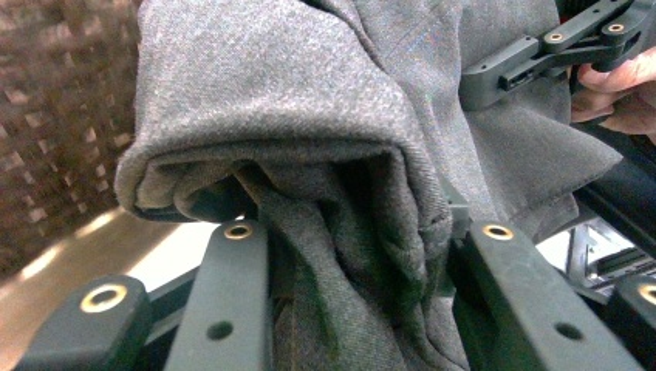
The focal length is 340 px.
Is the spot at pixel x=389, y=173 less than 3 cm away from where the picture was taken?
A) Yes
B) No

B) No

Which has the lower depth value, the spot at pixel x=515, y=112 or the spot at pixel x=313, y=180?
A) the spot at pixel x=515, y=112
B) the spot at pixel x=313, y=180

B) the spot at pixel x=313, y=180

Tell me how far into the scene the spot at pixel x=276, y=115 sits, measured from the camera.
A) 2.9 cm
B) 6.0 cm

B) 6.0 cm

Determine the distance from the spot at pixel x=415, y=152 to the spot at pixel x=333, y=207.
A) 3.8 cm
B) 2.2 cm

B) 2.2 cm

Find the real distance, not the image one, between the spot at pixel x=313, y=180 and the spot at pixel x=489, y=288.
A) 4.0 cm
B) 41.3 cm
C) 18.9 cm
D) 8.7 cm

A) 4.0 cm

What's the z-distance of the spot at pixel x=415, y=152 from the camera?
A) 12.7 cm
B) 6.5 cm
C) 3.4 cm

B) 6.5 cm

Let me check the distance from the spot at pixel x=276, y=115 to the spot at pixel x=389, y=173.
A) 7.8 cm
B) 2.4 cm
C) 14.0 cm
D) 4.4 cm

B) 2.4 cm

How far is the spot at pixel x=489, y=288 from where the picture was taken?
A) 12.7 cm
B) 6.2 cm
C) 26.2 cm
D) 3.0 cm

B) 6.2 cm

